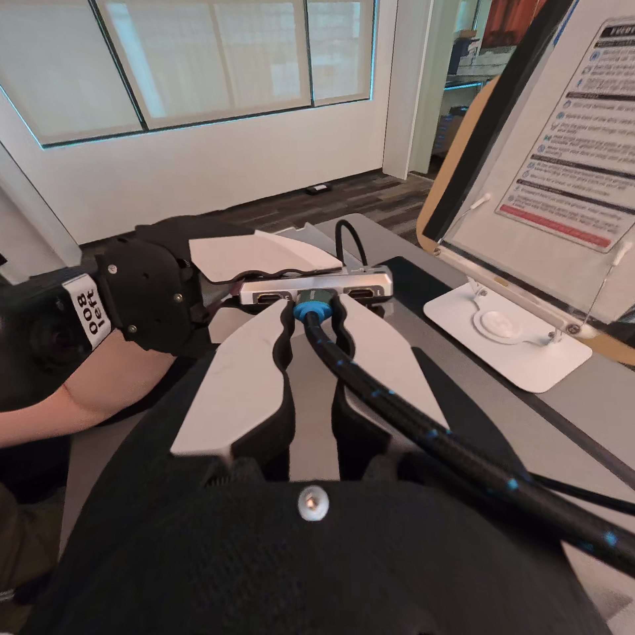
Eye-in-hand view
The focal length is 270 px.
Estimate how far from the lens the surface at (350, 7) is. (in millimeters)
About 2370 millimeters.
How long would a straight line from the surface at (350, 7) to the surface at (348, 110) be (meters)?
Looks like 0.726 meters.
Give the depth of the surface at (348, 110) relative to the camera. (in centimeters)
Roughly 280.3 centimeters.
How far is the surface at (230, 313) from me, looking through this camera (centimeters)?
Roughly 17.4 centimeters.
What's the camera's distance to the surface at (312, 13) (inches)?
I'd estimate 89.4 inches.
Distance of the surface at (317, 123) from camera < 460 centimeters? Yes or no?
yes
